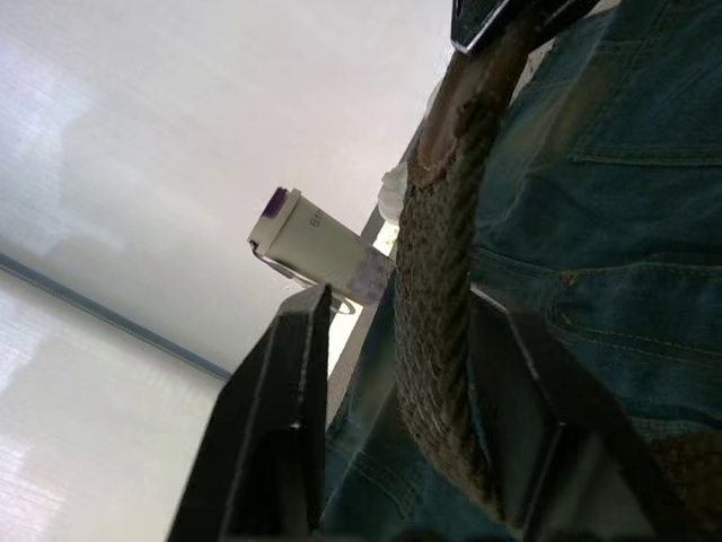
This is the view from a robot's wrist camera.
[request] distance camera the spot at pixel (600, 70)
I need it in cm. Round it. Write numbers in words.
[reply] thirty-five centimetres
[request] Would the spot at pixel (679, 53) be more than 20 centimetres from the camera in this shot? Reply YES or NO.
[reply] YES
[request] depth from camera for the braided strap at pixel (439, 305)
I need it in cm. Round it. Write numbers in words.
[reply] seven centimetres
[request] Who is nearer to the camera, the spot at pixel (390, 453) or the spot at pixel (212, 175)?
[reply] the spot at pixel (390, 453)
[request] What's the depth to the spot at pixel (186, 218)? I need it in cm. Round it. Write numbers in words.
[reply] seventy-eight centimetres
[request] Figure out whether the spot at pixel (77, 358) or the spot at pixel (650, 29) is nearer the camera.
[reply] the spot at pixel (650, 29)
